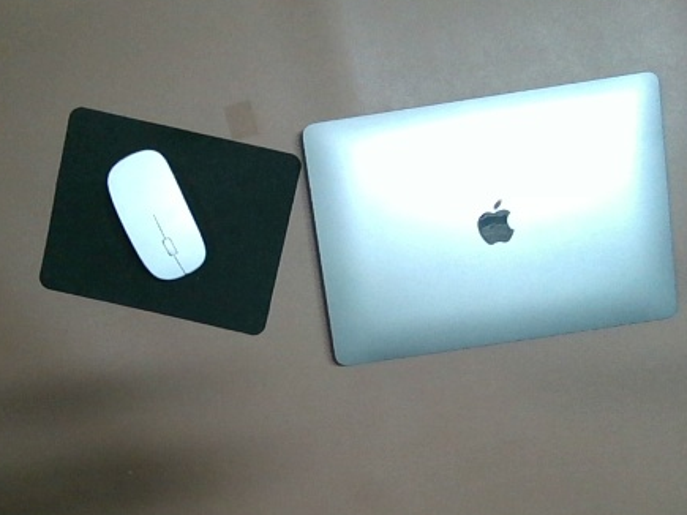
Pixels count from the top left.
### Guess how far the spot at pixel (x=427, y=226) is from the lens.
21.2 in

### Estimate the real-world distance between the spot at pixel (x=473, y=196) and the spot at pixel (x=256, y=41).
8.9 in

### What distance is there between the spot at pixel (x=308, y=479) and the spot at pixel (x=460, y=244)?
9.9 in

